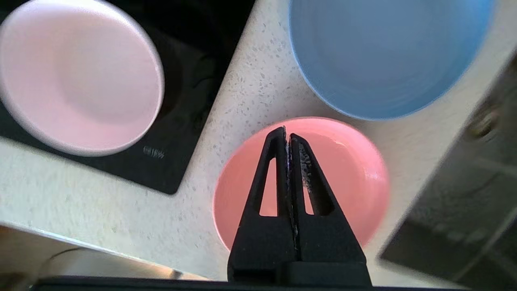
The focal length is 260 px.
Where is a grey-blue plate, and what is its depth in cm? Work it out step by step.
Location: (385, 51)
Edges: (296, 60), (472, 60)
Apparent span = 472 - 296 = 176 px
Actual span ≈ 18.8 cm
Distance from the camera = focal length · actual span / apparent span = 260 · 18.8 / 176 = 27.8 cm
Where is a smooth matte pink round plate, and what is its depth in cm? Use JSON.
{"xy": [347, 154], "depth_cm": 31.6}
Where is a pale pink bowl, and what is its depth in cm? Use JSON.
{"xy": [81, 71], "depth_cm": 25.9}
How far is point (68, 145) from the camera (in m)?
0.255
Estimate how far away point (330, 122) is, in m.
0.281
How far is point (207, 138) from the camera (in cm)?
29.2
